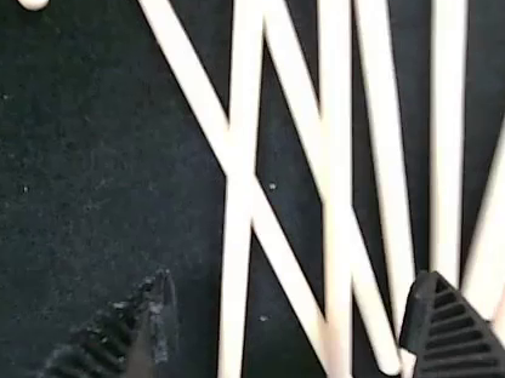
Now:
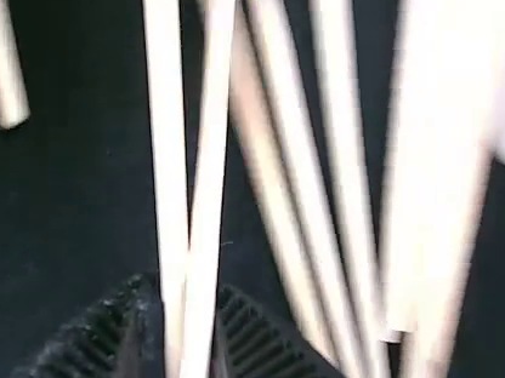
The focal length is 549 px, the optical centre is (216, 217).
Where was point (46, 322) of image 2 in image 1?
[45, 257]
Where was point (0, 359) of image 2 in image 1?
out of view
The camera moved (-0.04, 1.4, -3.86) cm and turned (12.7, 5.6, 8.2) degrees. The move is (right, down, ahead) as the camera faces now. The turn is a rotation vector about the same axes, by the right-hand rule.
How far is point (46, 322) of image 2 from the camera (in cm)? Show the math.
Match in image 1: (45, 257)
Lens distortion: small
With the camera's turn undone = (45, 257) rotated by (-12.7, -5.6, -8.2) degrees = (-9, 418)
Parallax in y = 418 - 322 = 96 px
Pixels from centre = 418 - 217 = 201 px
Depth = (focal length * move down - pixels from centre * move ahead) / parallax = (549 * 1.4 - 201 * (-3.86)) / 96 = (768.6 - (-775.86)) / 96 = 1544.46 / 96 = 16.1 cm
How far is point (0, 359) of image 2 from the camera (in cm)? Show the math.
Match in image 1: out of view, so can't triangulate
Depth: about 16.0 cm
